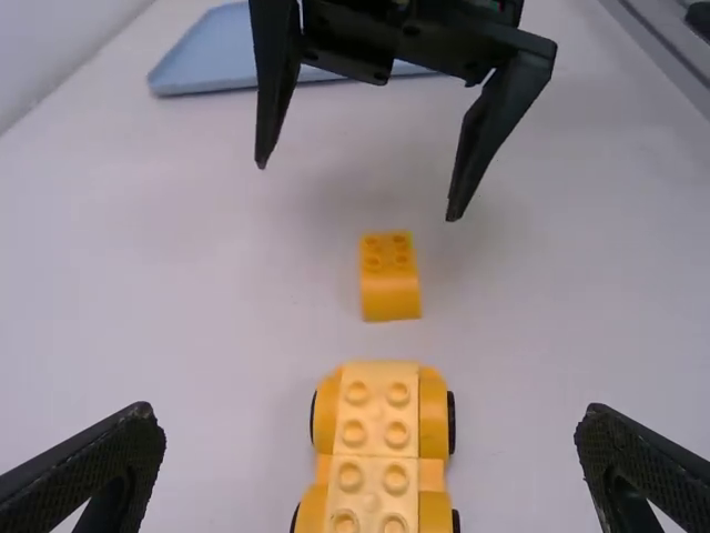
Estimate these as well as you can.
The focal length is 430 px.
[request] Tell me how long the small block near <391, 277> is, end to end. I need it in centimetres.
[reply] 5.4
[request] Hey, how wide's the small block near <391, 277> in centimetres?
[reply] 3.1
